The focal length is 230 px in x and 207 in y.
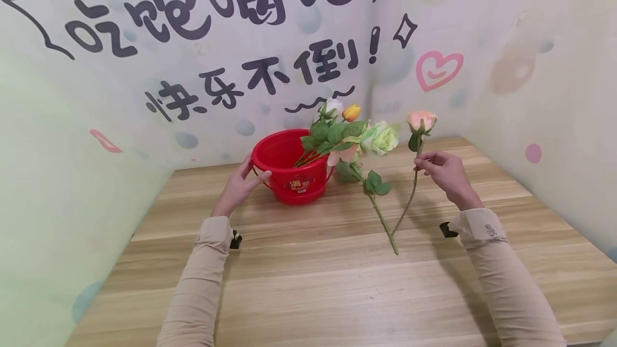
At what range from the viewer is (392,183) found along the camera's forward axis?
643 mm

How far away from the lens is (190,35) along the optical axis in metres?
0.50

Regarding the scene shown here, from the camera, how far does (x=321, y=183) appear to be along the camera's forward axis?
563mm

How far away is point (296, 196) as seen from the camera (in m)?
0.57

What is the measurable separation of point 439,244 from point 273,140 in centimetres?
46.4

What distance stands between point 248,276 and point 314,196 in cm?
24.5

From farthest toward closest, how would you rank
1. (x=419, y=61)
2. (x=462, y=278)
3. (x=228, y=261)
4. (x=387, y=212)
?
(x=419, y=61)
(x=387, y=212)
(x=228, y=261)
(x=462, y=278)

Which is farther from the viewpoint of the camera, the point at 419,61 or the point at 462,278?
the point at 419,61

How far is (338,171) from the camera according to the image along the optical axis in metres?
0.68

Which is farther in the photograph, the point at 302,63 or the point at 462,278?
the point at 302,63

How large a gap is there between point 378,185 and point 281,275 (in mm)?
352

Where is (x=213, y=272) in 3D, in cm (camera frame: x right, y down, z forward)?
(-15.9, 18.1, 38.2)

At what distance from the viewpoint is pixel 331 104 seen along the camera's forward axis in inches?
23.07

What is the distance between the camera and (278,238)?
0.54 metres

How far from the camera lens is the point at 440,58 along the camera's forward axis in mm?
615

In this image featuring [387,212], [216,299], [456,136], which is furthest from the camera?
[456,136]

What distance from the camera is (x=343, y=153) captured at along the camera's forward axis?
518mm

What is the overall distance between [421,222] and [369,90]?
1.337 ft

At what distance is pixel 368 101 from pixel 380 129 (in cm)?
30.2

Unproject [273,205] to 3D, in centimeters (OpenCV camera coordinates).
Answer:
(-9.8, 9.5, 62.5)

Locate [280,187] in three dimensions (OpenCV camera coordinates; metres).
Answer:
(-0.070, 0.038, 0.558)

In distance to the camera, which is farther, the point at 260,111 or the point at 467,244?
the point at 260,111

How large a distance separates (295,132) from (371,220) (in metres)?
0.32
